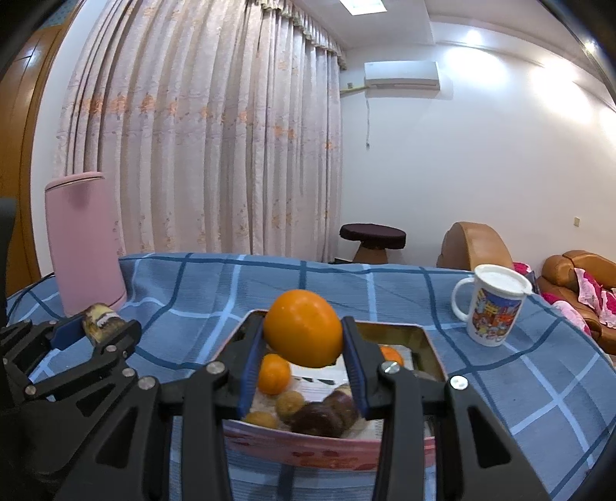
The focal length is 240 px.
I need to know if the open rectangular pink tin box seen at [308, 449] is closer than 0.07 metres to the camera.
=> Nope.
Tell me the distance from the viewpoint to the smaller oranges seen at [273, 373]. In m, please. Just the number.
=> 0.191
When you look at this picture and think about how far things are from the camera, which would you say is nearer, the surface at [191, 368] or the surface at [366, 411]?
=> surface at [366, 411]
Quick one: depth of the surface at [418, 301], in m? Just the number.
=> 0.333
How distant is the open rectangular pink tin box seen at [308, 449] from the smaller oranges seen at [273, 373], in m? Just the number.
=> 0.083
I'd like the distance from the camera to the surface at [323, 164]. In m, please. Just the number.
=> 2.151
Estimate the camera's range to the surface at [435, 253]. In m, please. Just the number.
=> 2.199
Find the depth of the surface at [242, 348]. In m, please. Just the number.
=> 0.087
